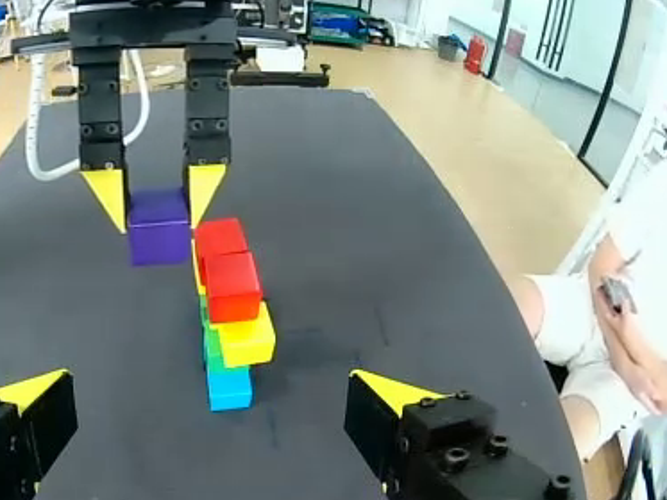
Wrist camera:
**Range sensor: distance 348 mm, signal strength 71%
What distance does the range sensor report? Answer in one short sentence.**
The range sensor reports 348 mm.

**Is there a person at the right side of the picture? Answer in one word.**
Yes

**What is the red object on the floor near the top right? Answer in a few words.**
A fire extinguisher.

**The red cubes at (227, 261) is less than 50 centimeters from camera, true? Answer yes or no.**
Yes

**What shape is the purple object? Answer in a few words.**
A cube.

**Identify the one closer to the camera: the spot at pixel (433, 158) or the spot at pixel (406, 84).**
spot at pixel (433, 158)

